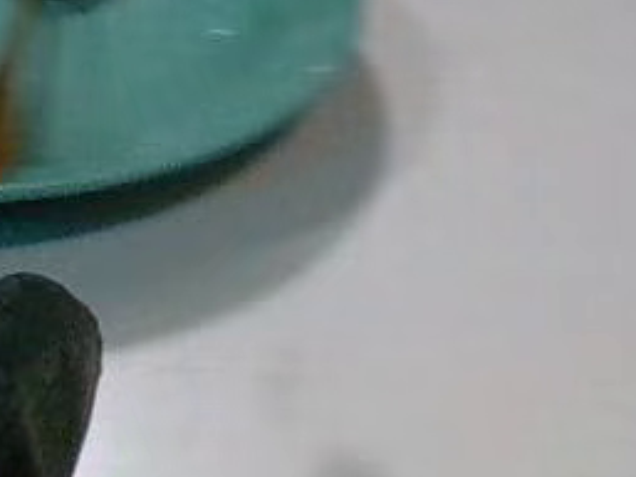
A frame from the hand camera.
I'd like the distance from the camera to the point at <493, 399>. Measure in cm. 23.6 centimetres.
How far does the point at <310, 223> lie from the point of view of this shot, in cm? 26.9 centimetres.
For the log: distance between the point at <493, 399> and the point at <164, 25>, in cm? 16.1 centimetres.
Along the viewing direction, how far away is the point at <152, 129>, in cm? 27.8 centimetres.
